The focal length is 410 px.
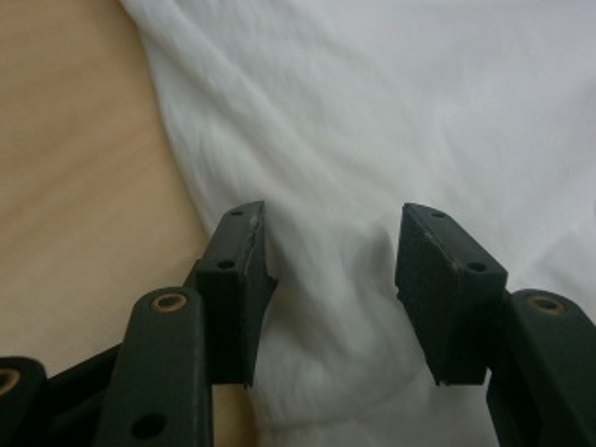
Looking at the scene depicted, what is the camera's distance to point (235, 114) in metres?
0.147

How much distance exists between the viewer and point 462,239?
8.6 centimetres

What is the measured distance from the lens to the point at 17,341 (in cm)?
11.2

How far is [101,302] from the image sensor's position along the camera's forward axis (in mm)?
121

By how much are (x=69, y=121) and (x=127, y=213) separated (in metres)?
0.041

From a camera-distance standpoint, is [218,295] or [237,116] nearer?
[218,295]

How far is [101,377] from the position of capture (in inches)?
2.65

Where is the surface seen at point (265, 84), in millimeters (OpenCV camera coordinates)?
(-13, -55, 162)

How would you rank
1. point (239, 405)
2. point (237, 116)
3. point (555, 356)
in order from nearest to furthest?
point (555, 356), point (239, 405), point (237, 116)

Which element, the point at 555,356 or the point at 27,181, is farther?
the point at 27,181

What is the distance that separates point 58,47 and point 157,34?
0.037 metres

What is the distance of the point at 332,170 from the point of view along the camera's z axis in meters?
0.149

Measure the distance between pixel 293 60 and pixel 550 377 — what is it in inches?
5.78

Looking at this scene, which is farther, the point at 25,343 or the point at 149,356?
the point at 25,343

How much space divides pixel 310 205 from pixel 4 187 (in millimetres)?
98

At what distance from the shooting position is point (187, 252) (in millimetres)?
134

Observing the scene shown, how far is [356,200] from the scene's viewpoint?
144 mm

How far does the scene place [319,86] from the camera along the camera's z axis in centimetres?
16.6

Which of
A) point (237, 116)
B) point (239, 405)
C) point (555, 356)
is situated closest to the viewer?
point (555, 356)

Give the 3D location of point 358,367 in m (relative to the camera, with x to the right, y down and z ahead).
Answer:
(0.016, 0.037, 0.105)

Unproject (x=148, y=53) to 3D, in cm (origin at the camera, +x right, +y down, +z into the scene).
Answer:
(-6.0, -6.8, 16.0)

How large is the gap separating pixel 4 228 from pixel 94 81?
0.204 ft

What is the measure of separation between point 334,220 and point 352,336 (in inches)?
1.54
